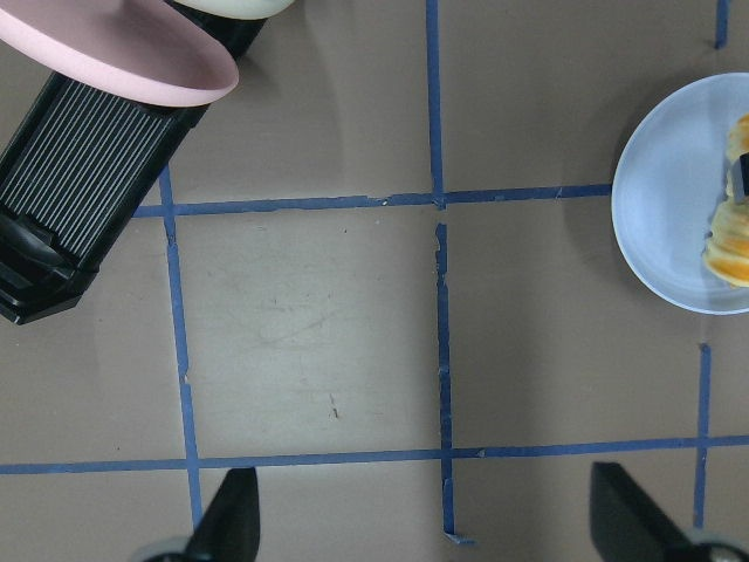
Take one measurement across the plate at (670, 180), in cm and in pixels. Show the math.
Physical span ≈ 18.1 cm
Edge pixels: (680, 89), (680, 306)
Span in pixels = 306 - 89 = 217 px
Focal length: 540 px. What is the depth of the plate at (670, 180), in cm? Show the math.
Distance from the camera = focal length · physical span / span in pixels = 540 · 18.1 / 217 = 45.0 cm
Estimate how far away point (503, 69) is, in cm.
46.3
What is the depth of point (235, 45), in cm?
44.7
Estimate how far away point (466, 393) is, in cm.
50.6
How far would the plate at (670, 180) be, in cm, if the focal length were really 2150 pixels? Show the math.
Distance from the camera = focal length · physical span / span in pixels = 2150 · 18.1 / 217 = 179.3 cm
